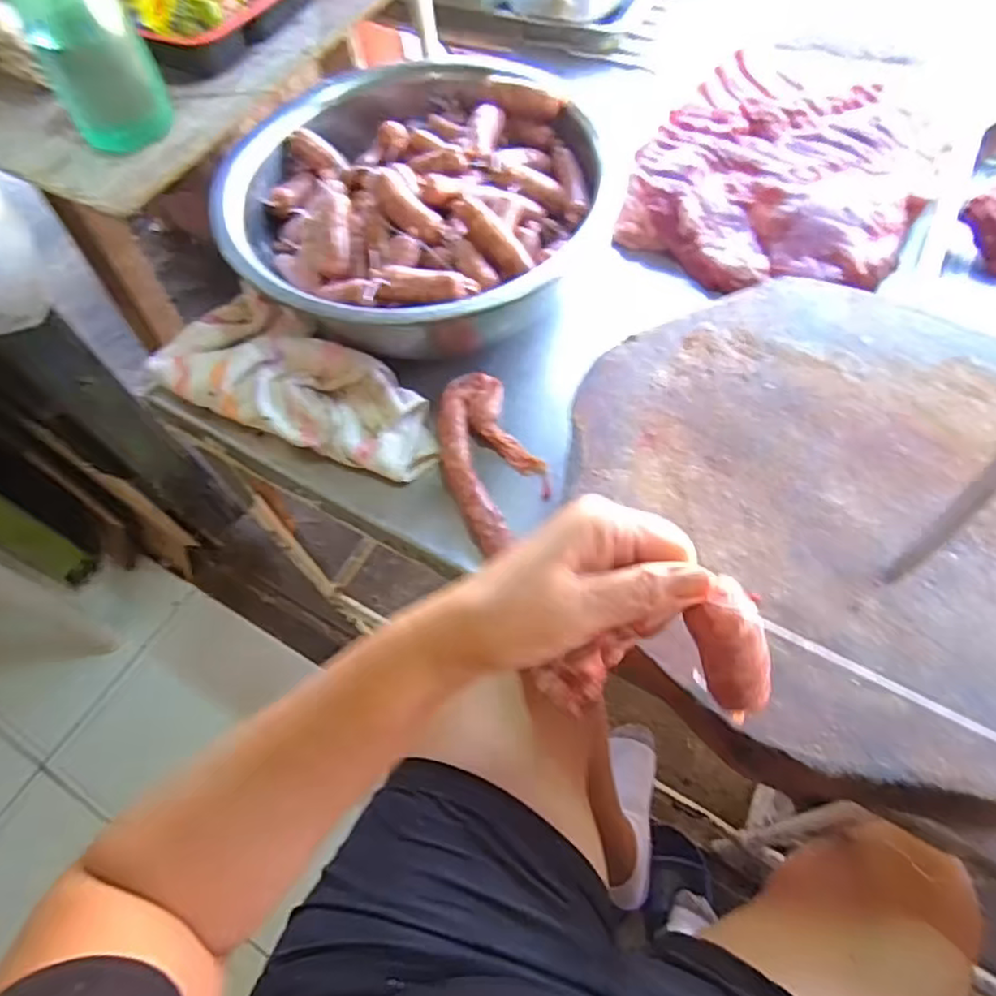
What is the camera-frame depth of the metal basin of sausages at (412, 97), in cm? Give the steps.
Opposite edges: (209, 202), (622, 202)
Physical size across the line of sight ~ 42.0 cm
Size in the image = 622 - 209 = 413 px
Focal length ~ 650 px
Depth = focal length * physical size / size in the image = 650 * 42.0 / 413 = 66.1 cm
